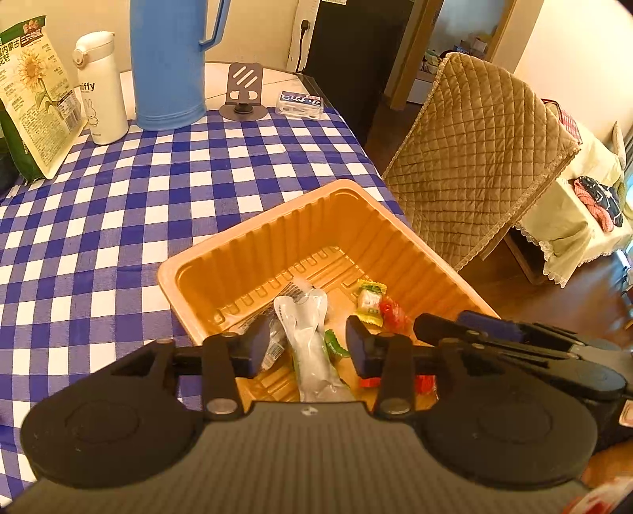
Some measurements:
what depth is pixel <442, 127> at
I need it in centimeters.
70.3 cm

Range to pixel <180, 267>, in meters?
0.205 m

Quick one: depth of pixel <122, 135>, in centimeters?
39.0 cm

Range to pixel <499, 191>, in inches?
23.1 in

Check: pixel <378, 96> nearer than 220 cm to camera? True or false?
true

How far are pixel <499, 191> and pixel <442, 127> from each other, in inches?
9.7 in

